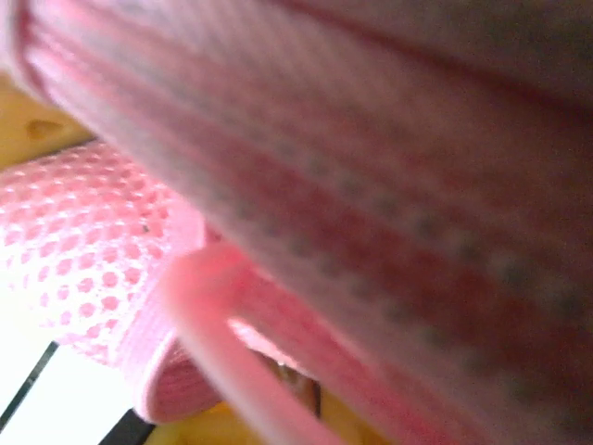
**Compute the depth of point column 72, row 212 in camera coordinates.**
2.2 inches

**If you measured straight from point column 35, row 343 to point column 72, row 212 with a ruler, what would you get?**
3.6 inches

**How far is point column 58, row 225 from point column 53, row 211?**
0.1 inches

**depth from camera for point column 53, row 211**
2.2 inches

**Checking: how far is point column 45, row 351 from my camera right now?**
4.6 inches

